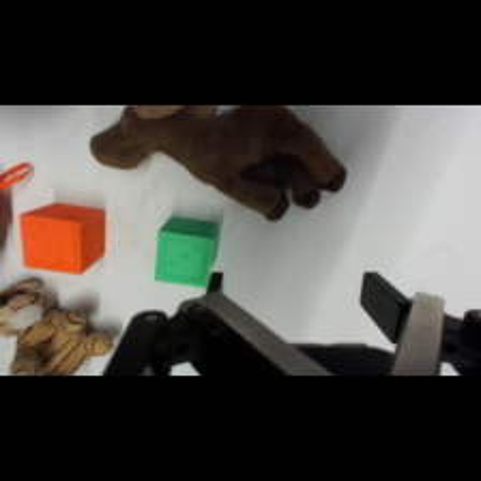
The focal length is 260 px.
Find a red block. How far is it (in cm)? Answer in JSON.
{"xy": [59, 237], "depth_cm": 24.7}
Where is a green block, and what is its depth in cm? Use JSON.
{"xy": [187, 250], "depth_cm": 25.7}
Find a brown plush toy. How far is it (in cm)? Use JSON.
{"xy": [252, 153], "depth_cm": 22.7}
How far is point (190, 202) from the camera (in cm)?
28.9
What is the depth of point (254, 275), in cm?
32.2
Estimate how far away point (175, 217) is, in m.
0.29
